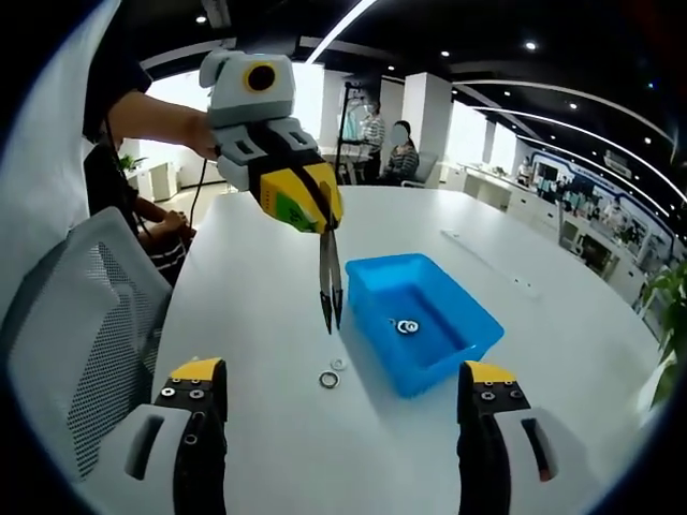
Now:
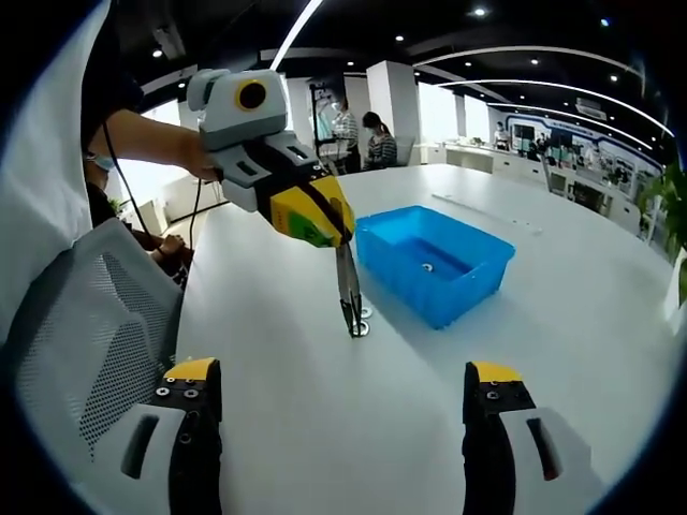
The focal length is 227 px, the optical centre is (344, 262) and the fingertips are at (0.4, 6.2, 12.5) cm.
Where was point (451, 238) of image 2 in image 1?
[445, 299]
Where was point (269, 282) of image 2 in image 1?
[258, 286]
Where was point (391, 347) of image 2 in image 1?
[355, 405]
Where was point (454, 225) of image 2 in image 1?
[451, 287]
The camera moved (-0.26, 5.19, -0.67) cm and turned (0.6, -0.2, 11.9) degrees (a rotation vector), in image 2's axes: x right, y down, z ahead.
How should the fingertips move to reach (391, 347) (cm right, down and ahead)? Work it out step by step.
Match in image 1: (355, 405)
Lens distortion: too large to triangulate
Depth by eye ≈ 17.6 cm
Right of the camera ≈ 3.8 cm
Down from the camera ≈ 7.0 cm
From the fingertips = (right, down, depth) − fingertips = (3.8, 7.0, 17.6) − (0.4, 6.2, 12.5) = (3.4, 0.8, 5.1) cm
Is that point where the fingertips would close? no
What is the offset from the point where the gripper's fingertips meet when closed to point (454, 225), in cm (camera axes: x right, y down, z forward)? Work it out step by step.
Match in image 1: (451, 287)
Lens distortion: too large to triangulate
Depth by eye ≈ 26.4 cm
Right of the camera ≈ 14.0 cm
Down from the camera ≈ -4.7 cm
From the fingertips = (right, down, depth) − fingertips = (14.0, -4.7, 26.4) − (0.4, 6.2, 12.5) = (13.6, -10.9, 13.9) cm
Is that point where the fingertips would close? no
